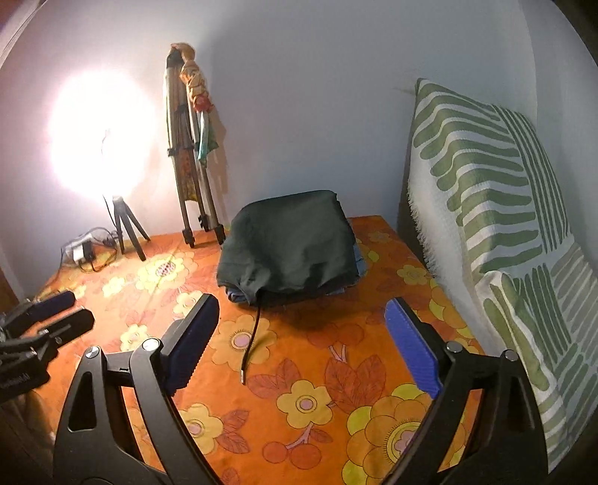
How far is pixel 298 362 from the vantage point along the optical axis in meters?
0.28

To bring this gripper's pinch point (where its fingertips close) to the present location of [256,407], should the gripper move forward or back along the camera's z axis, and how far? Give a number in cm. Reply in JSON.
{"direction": "forward", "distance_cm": 8.8}

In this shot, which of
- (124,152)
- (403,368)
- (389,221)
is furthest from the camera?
(389,221)

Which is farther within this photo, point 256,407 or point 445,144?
point 445,144

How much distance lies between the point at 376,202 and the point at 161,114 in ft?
2.07

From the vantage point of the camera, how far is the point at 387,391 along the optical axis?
0.739 ft

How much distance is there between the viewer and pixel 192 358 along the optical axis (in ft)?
0.25

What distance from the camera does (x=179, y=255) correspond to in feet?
1.67

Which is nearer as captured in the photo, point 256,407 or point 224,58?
point 256,407

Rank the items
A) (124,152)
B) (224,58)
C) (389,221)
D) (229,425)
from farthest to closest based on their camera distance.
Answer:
(389,221)
(124,152)
(224,58)
(229,425)

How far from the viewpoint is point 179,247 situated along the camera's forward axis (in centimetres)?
54.3

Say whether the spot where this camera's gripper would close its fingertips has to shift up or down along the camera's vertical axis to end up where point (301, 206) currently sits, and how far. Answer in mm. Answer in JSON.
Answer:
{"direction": "up", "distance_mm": 100}

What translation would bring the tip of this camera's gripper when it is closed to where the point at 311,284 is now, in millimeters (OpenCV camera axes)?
(17, 35, 213)

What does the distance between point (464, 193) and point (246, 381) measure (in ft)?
1.65

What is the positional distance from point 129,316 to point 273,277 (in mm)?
306

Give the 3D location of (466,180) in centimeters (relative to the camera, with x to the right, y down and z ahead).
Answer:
(33.6, -11.4, 36.0)

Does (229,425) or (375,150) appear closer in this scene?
(229,425)

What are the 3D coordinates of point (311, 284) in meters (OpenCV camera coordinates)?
(0.018, 0.072, 0.342)

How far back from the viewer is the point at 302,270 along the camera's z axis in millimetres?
353

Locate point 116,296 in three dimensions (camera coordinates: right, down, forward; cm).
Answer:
(-41.0, 13.4, 37.9)

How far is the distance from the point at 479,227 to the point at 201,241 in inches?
25.41

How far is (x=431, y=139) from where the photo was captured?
431mm

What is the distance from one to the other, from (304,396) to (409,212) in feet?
1.78

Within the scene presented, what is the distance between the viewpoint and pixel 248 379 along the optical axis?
0.25 m

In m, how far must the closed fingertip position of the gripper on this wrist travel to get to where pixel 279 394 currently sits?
0.19

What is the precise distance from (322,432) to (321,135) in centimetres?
57.9

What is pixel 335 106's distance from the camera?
48.3 cm
